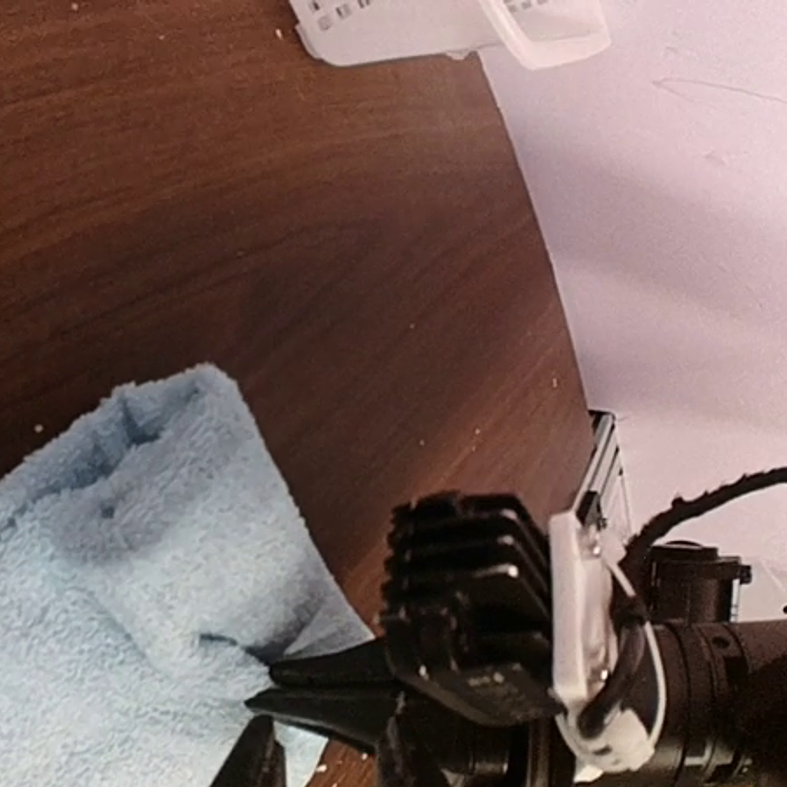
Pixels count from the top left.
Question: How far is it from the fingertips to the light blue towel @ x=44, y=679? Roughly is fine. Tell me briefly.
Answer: I'd put it at 9 cm.

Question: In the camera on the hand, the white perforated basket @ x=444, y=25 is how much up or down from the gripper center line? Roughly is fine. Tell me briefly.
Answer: Moving 16 cm up aligns it.

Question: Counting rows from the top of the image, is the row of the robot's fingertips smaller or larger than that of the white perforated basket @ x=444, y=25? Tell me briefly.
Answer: The row number is larger for the robot's fingertips.

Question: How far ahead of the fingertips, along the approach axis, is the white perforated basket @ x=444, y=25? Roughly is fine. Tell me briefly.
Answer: 18 cm.

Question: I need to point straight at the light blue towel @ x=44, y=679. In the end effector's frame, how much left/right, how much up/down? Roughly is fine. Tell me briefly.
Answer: The gripper should go 8 cm left and 3 cm down.

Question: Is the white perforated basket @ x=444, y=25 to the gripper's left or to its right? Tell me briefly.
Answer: Pretty sure it's right.

